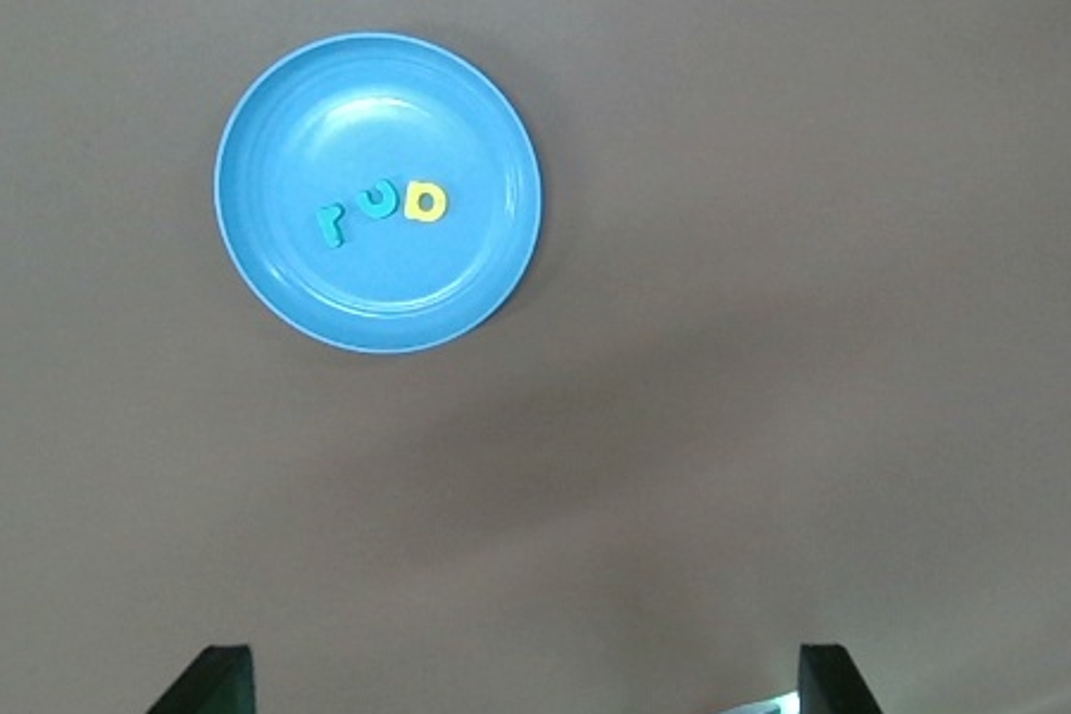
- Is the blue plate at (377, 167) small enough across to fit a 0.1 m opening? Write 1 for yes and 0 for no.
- 0
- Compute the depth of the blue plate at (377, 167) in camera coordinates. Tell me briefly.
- 0.577 m.
